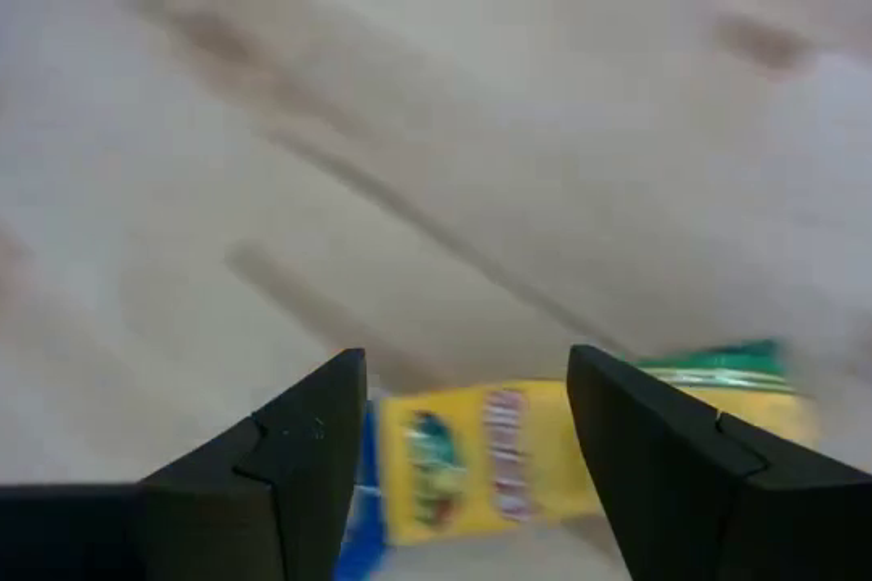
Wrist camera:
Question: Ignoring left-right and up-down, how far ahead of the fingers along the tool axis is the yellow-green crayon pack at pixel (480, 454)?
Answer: That'd be 0.4 inches.

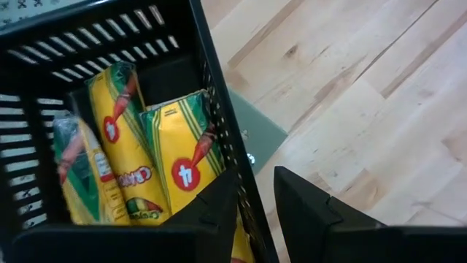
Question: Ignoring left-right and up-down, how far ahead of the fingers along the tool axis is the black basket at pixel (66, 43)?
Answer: That'd be 3.5 inches.

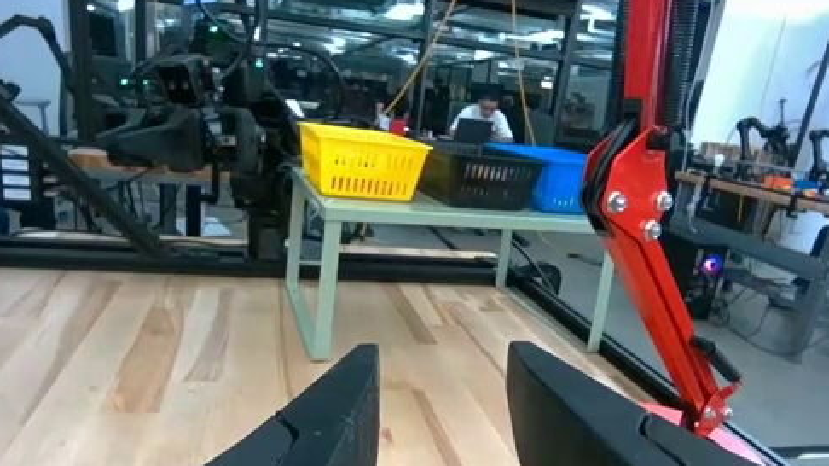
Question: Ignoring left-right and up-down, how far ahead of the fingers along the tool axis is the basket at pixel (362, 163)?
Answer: That'd be 16.9 inches.

